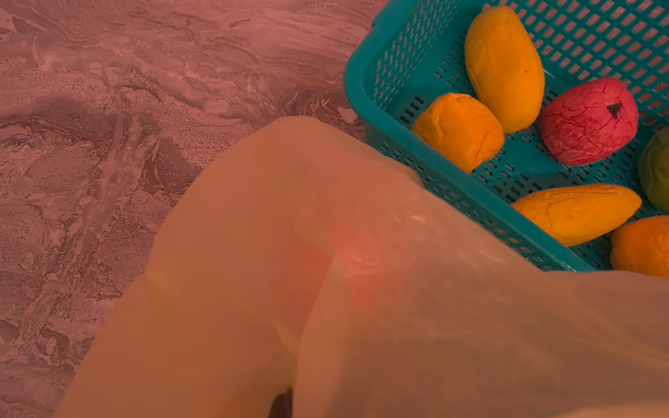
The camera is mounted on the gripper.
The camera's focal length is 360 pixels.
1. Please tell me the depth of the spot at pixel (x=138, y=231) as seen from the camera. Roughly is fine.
approx. 30 centimeters
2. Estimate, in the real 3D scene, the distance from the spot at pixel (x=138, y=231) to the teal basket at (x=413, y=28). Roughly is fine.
approx. 28 centimeters
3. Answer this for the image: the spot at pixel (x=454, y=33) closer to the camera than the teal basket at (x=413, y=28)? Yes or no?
no
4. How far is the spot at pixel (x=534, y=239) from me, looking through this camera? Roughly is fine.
approx. 24 centimeters
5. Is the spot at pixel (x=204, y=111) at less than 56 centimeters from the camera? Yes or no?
yes
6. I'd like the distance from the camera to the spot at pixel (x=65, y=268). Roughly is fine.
approx. 28 centimeters
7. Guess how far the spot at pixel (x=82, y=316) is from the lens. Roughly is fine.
approx. 27 centimeters
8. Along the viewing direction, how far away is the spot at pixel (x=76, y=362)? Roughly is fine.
approx. 26 centimeters
